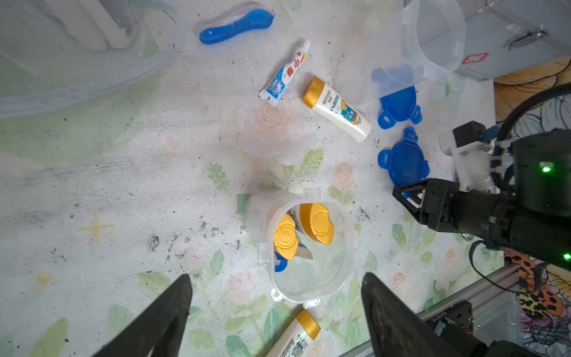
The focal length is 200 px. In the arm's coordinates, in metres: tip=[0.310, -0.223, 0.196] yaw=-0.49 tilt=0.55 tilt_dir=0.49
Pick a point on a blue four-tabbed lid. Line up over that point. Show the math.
Blue four-tabbed lid: at (403, 161)
Going straight down, the gripper lands at: (234, 209)
Gap right in the image ≈ 0.312 m
Gap up in the image ≈ 0.065 m
Image right, in the arm's axes = (cos(yaw), sin(yaw)) = (cos(-0.49), sin(-0.49)) = (0.882, -0.471)
Image up, in the arm's axes = (-sin(yaw), cos(yaw)) = (0.471, 0.882)
Move = gap right × image right + gap up × image up = 0.312 × (0.882, -0.471) + 0.065 × (0.471, 0.882) = (0.306, -0.090) m
Goal = tip + move = (0.310, -0.223) + (0.306, -0.090) = (0.616, -0.313) m
Distance to move = √(0.306² + (-0.090)²) = 0.319 m
Lined up before the move (within 0.02 m)? 0.319 ≥ 0.02, so no
